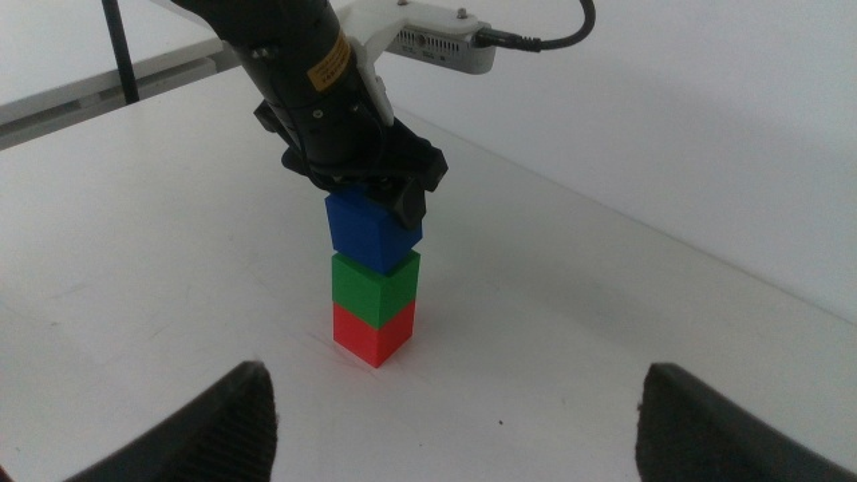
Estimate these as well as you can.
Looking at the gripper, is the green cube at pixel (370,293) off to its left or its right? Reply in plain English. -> Easy: left.
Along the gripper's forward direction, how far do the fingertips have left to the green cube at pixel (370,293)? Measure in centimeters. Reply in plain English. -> Looks like 32.5 centimetres.
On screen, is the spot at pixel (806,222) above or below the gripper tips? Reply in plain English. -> The spot at pixel (806,222) appears above the gripper tips in the image.
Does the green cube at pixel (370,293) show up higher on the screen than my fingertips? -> Yes.
